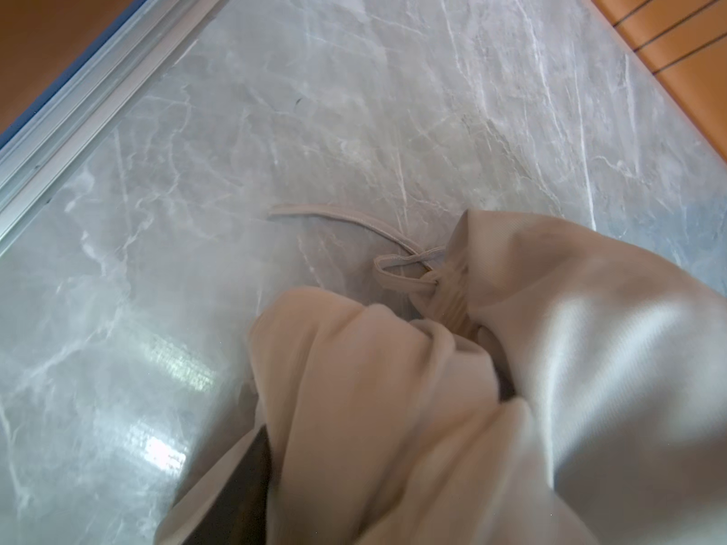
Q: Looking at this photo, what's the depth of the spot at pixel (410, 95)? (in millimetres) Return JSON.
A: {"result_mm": 255}
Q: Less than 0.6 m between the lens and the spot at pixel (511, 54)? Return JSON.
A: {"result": true}
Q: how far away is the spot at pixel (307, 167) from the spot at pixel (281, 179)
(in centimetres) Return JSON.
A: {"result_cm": 2.1}
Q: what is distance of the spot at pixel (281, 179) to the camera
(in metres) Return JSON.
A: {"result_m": 0.217}
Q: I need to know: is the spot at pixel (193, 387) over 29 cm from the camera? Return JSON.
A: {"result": false}
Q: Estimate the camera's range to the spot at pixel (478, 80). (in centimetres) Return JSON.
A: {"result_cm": 27.9}
